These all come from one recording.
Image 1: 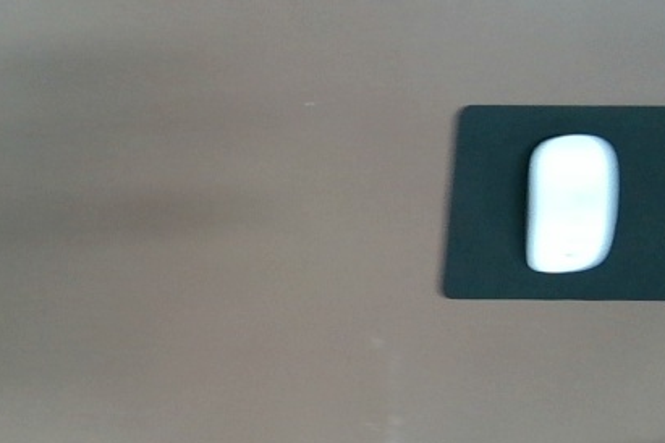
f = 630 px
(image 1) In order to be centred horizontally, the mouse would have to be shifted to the left.
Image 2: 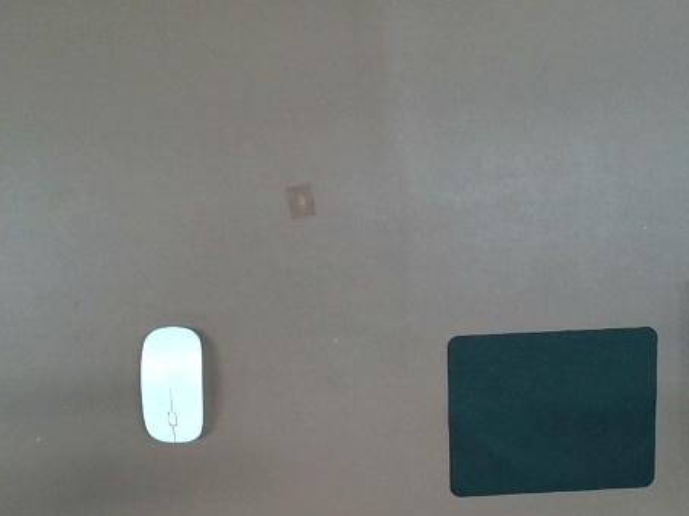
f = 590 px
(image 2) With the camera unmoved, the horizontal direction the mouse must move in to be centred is right.
